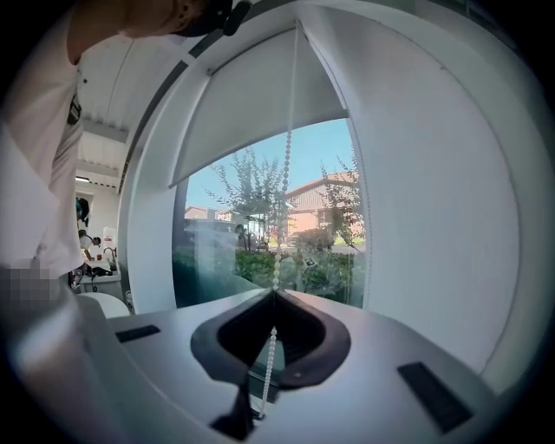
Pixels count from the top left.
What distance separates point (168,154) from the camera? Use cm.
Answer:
51.3 centimetres.
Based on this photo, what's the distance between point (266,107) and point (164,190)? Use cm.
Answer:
57.4 centimetres.
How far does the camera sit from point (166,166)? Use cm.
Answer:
50.9 centimetres.
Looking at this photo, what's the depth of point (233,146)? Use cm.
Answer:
36.5 centimetres.
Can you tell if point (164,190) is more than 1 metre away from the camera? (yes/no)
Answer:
No.
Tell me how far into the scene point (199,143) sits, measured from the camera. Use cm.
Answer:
46.4 centimetres.
